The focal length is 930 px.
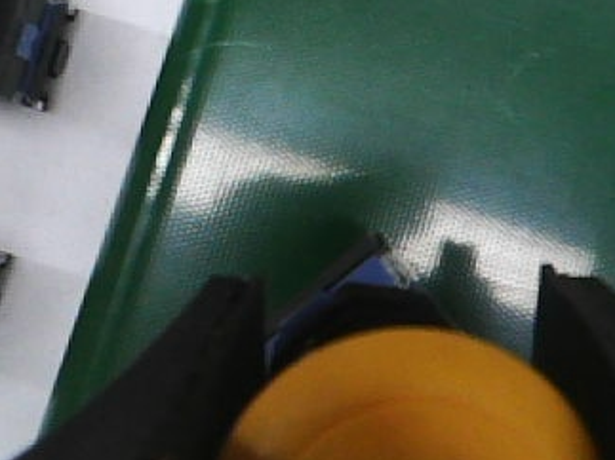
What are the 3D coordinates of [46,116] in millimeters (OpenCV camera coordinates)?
(-68, -30, 251)

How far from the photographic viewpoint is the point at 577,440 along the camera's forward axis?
0.096 metres

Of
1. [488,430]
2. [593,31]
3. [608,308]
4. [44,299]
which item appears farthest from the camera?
[44,299]

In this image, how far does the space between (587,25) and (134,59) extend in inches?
4.92

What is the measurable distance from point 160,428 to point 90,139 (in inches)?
6.90

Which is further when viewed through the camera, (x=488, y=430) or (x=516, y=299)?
(x=516, y=299)

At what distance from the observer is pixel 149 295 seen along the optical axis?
18.0 cm

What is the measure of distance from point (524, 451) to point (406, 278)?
6.1 cm

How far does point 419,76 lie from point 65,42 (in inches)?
4.34

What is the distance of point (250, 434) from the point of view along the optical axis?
0.320 feet

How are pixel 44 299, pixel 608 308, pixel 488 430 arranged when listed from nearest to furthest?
pixel 488 430 < pixel 608 308 < pixel 44 299

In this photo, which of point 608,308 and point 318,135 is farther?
point 318,135

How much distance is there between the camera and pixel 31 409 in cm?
25.2

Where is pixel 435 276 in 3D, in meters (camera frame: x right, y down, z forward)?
(0.024, 0.009, 0.179)

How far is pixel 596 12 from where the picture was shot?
177mm

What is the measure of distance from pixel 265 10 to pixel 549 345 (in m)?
0.089

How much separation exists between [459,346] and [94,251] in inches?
6.65

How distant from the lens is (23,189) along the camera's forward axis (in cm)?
25.2

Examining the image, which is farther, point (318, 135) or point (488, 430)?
point (318, 135)

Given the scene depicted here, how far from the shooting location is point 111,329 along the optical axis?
0.181 meters

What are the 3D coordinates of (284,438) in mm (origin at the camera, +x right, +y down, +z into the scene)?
(-2, 20, 95)

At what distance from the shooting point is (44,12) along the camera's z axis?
0.228m

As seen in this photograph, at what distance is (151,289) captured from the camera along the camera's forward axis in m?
0.180
